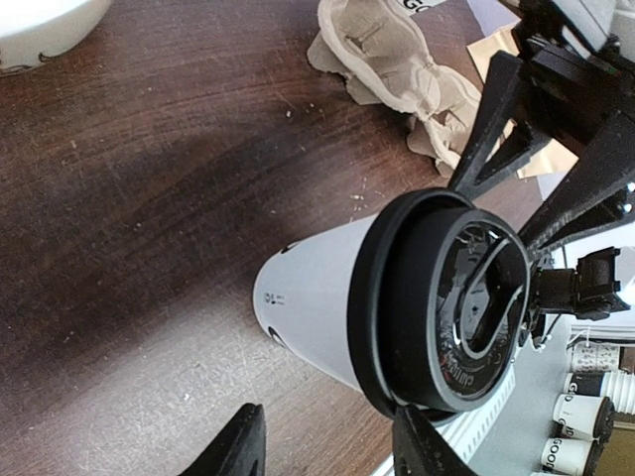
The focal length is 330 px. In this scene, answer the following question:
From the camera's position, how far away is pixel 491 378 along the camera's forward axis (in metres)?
0.107

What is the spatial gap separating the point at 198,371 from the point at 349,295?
0.114m

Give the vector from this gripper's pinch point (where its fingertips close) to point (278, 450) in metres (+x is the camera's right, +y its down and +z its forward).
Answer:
(-0.032, 0.076, 0.091)

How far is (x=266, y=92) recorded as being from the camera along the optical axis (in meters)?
0.197

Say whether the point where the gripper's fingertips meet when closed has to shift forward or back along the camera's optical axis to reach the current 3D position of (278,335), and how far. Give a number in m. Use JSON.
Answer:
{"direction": "forward", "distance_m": 0.071}

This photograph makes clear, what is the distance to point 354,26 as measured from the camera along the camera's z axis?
0.232 metres

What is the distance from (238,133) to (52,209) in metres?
0.113

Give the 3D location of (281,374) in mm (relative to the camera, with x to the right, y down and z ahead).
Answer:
(-28, 77, 191)

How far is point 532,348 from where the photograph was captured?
0.432 m

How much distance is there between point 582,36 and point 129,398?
236mm

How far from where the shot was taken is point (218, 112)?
17.8 cm

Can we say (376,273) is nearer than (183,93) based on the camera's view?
Yes

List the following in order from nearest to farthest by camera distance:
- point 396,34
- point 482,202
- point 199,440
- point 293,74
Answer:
point 199,440, point 293,74, point 396,34, point 482,202

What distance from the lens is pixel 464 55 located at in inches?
14.83

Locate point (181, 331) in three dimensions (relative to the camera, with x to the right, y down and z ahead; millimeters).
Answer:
(-76, 44, 159)

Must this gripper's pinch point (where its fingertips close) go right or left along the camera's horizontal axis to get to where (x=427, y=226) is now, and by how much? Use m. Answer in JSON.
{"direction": "right", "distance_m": 0.030}

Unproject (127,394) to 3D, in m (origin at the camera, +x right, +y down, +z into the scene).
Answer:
(-0.101, 0.074, 0.138)

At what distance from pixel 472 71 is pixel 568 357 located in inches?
24.62

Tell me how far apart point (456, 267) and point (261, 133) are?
0.147m

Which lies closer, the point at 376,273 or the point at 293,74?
the point at 376,273

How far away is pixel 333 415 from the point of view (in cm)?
21.2

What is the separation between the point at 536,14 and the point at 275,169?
0.161 meters

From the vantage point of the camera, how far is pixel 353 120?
241 mm

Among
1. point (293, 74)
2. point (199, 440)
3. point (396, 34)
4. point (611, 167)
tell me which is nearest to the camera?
point (611, 167)

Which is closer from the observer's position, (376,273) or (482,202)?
(376,273)

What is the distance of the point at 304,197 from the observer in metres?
0.210

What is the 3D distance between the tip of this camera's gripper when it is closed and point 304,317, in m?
0.046
